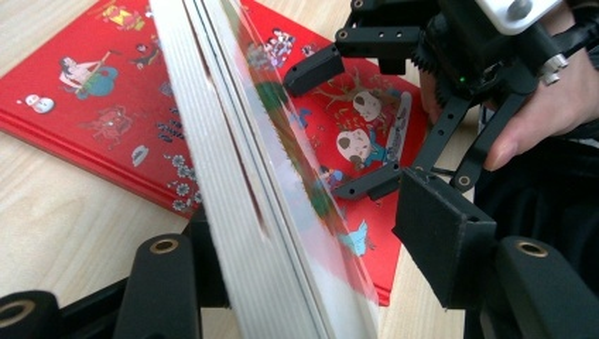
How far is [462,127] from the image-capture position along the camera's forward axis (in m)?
0.259

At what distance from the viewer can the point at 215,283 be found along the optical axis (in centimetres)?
7.5

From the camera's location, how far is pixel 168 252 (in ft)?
0.217

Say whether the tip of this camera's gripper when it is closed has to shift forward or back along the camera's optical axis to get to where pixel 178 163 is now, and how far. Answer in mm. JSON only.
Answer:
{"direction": "forward", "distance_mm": 59}

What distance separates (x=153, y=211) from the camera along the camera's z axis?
0.168 meters

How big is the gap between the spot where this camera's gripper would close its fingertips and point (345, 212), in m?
0.078

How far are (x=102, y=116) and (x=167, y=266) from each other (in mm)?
146

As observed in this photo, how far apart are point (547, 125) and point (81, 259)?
25.2 centimetres

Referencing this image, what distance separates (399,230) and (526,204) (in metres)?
0.291

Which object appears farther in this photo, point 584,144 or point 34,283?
point 584,144

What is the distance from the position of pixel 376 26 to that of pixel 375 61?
0.063 m

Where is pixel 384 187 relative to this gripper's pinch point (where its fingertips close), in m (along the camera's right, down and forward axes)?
(0.037, 0.002, 0.052)

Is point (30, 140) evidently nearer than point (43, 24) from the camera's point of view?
Yes

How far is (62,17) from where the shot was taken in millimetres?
202

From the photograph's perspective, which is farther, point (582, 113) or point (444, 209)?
point (582, 113)

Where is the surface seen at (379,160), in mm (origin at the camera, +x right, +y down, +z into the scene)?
(55, -6, 210)

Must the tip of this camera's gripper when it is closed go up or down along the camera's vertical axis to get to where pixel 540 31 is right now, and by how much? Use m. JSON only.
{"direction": "up", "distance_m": 0.062}

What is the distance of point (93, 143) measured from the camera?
0.164m

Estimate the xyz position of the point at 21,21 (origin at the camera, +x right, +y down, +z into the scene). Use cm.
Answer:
(-17.6, -9.4, 19.3)

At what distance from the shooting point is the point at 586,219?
27.3 cm

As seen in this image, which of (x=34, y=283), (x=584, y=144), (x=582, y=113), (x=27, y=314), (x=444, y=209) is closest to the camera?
(x=27, y=314)

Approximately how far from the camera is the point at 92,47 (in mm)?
186

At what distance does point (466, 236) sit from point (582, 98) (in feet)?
0.569

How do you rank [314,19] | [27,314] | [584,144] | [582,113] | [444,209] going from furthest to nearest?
1. [584,144]
2. [314,19]
3. [582,113]
4. [444,209]
5. [27,314]

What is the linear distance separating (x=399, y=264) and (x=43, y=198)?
0.204 meters

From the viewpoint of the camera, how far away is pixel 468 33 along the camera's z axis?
0.143 metres

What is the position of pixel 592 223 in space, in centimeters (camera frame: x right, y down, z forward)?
(25.7, 4.8, 26.7)
